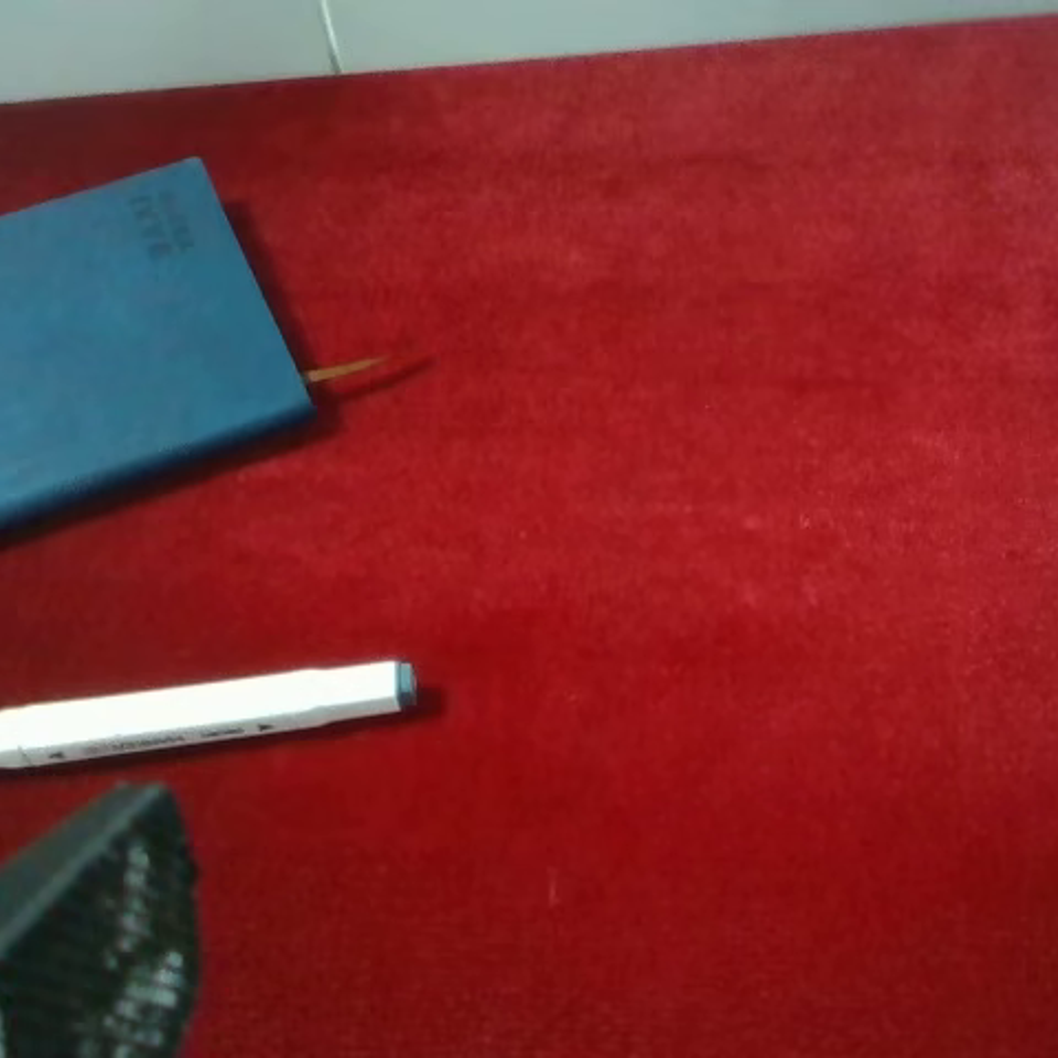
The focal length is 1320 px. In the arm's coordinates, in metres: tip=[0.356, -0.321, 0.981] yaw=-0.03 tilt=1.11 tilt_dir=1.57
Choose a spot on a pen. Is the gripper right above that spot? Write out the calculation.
Pen: at (51, 732)
Spot straight below the gripper: below the image
Error right in the image ≈ -0.195 m
Error up in the image ≈ 0.165 m
Image right, in the arm's axes = (cos(yaw), sin(yaw)) = (cos(-0.03), sin(-0.03)) = (1.000, -0.030)
Image up, in the arm's axes = (-sin(yaw), cos(yaw)) = (0.030, 1.000)
Move = error right × image right + error up × image up = -0.195 × (1.000, -0.030) + 0.165 × (0.030, 1.000) = (-0.190, 0.171) m
Goal = tip + move = (0.356, -0.321) + (-0.190, 0.171) = (0.166, -0.150) m
Distance to move = √((-0.190)² + 0.171²) = 0.256 m
Lined up (within 0.02 m)? 0.256 ≥ 0.02, so no
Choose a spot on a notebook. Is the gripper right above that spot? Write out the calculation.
Notebook: at (115, 347)
Spot straight below the gripper: below the image
Error right in the image ≈ -0.216 m
Error up in the image ≈ 0.333 m
Image right, in the arm's axes = (cos(yaw), sin(yaw)) = (cos(-0.03), sin(-0.03)) = (1.000, -0.030)
Image up, in the arm's axes = (-sin(yaw), cos(yaw)) = (0.030, 1.000)
Move = error right × image right + error up × image up = -0.216 × (1.000, -0.030) + 0.333 × (0.030, 1.000) = (-0.206, 0.339) m
Goal = tip + move = (0.356, -0.321) + (-0.206, 0.339) = (0.150, 0.018) m
Distance to move = √((-0.206)² + 0.339²) = 0.397 m
Lined up (within 0.02 m)? 0.397 ≥ 0.02, so no
